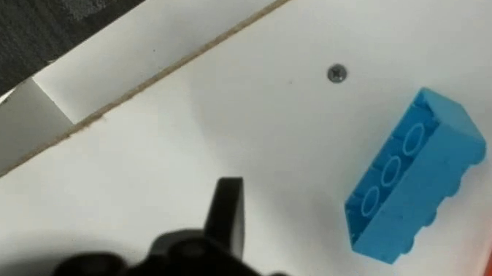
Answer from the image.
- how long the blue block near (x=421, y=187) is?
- 7.0 centimetres
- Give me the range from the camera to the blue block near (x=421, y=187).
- 19.8 centimetres
